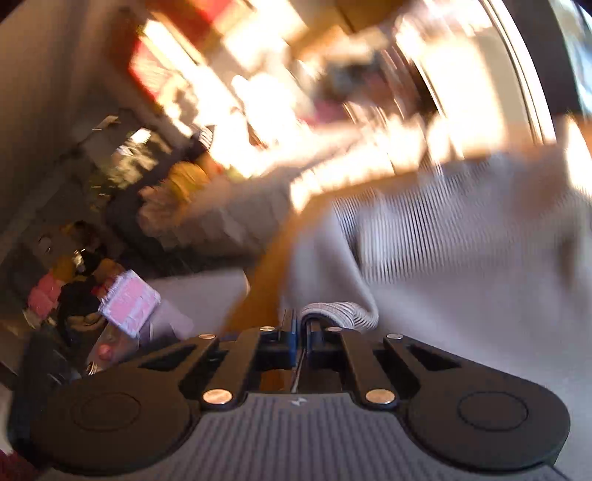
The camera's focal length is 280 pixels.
- the spot at pixel (174,96) camera range: 197 cm
- estimated 3D distance, the spot at pixel (123,153) to the spot at pixel (68,321): 191 cm
- shallower of the spot at pixel (123,153) and the spot at pixel (234,135): The spot at pixel (234,135)
- measured depth of the spot at pixel (308,51): 120 cm
- measured distance the spot at pixel (234,135) to the spot at pixel (174,96): 88 cm
- depth offset the spot at pixel (68,321) relative to the spot at pixel (264,352): 151 cm
- camera depth of the spot at pixel (228,172): 161 cm
